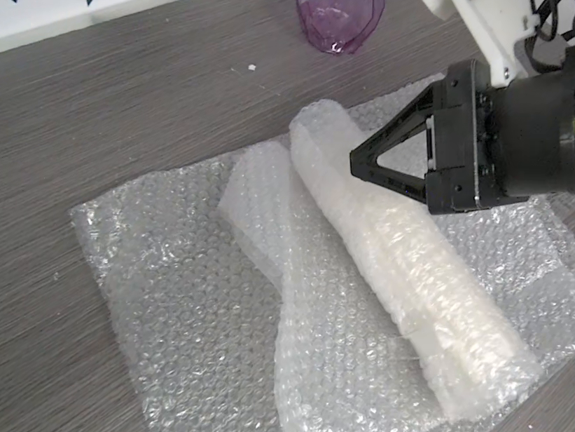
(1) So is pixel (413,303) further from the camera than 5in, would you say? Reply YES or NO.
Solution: YES
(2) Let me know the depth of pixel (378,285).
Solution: 13.5in
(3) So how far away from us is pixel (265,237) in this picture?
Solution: 15.2in
